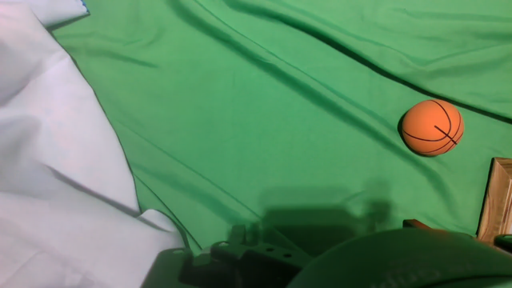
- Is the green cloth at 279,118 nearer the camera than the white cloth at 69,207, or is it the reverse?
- Closer: the white cloth
